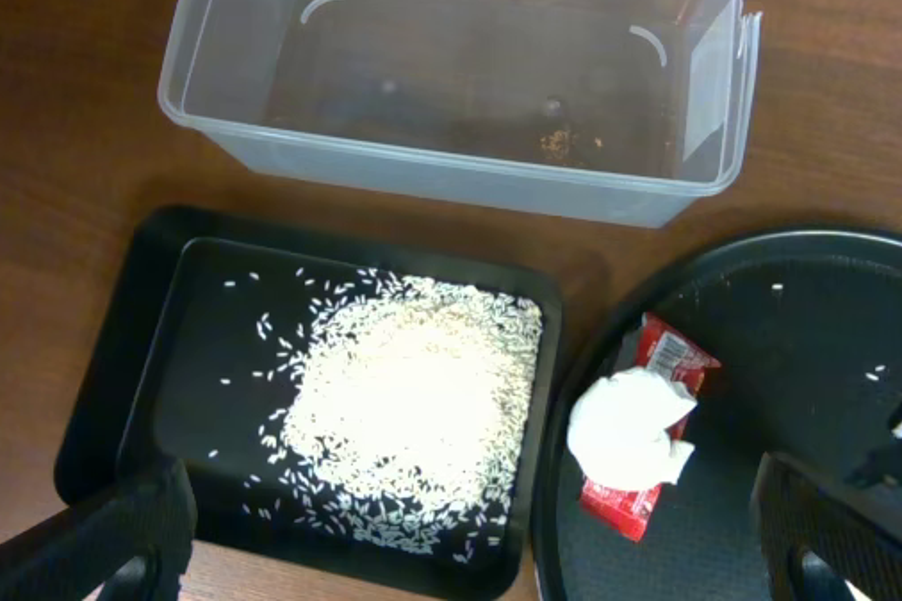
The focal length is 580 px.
Question: Relative to the red-printed wrapper, is a rightward gripper move in the camera view a move toward or away from it?
Answer: toward

Question: If the robot shifts sideways to the camera's right, does it go toward or away from the red-printed wrapper?
Answer: toward

